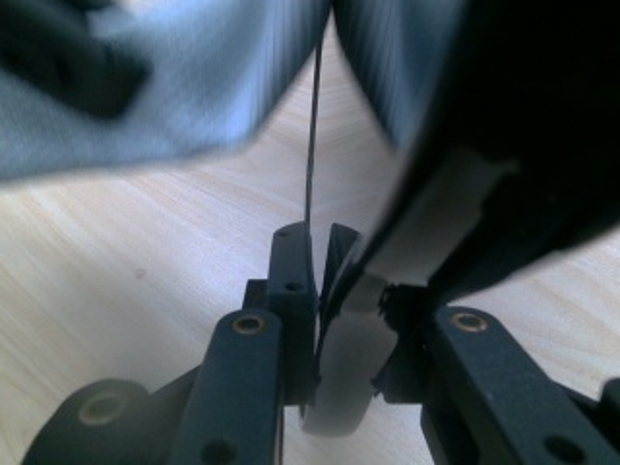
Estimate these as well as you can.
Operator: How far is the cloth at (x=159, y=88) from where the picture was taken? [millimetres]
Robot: about 115 mm
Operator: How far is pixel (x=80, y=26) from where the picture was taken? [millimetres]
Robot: about 104 mm
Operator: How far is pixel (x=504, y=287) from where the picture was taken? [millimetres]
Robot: about 191 mm
